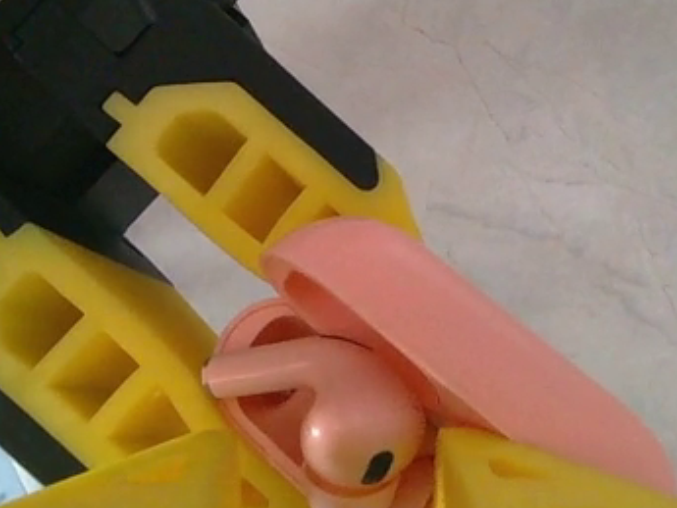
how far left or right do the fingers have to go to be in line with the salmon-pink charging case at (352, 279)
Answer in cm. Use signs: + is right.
0.2
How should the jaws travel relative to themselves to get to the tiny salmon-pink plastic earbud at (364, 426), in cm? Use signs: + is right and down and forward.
0.3, -0.5, 0.2
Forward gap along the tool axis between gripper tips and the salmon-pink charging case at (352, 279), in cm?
1.2
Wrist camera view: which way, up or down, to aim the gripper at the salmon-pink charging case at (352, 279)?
up
